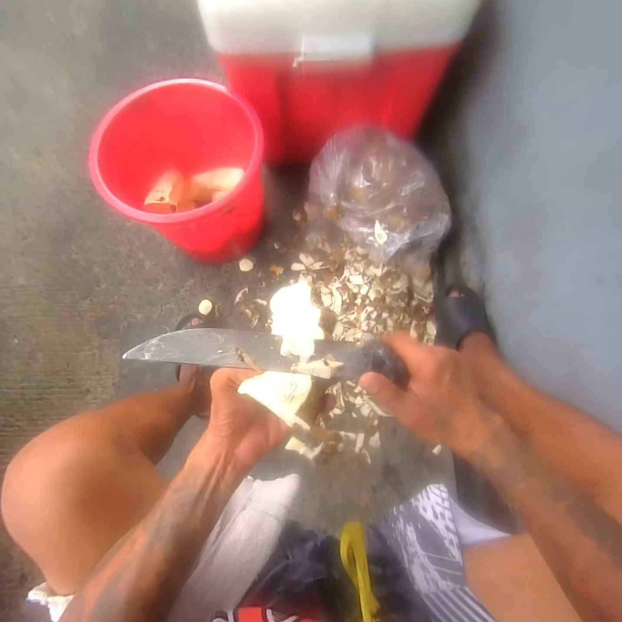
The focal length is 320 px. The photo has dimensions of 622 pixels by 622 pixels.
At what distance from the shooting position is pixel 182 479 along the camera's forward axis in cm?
28.7

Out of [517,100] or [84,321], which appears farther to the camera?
[84,321]

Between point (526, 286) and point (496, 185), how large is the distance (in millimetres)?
220

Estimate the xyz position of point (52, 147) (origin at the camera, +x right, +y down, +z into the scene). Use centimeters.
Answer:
(-74.6, -47.1, 92.0)

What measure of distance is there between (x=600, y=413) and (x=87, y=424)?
2.040ft

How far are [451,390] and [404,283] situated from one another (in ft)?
1.717

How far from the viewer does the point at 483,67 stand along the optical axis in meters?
0.658

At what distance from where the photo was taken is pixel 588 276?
1.505 ft

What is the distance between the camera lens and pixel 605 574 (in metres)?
0.232

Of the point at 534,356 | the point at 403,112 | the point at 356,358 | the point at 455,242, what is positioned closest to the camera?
the point at 356,358

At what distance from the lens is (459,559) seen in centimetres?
36.0

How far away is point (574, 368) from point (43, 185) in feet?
4.208

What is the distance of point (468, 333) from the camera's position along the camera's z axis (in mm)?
635

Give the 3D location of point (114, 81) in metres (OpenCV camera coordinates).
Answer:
(-0.606, -0.704, 0.979)

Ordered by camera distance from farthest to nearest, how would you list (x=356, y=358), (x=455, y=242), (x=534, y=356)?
(x=455, y=242), (x=534, y=356), (x=356, y=358)

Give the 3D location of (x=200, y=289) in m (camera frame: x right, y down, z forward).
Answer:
(-0.282, -0.054, 0.811)

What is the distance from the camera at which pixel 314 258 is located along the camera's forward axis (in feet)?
2.688

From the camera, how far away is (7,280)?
814 mm

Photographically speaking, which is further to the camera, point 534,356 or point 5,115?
point 5,115

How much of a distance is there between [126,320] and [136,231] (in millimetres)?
242

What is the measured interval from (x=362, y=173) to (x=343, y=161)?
0.059 metres

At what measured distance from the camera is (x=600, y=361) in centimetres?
43.4
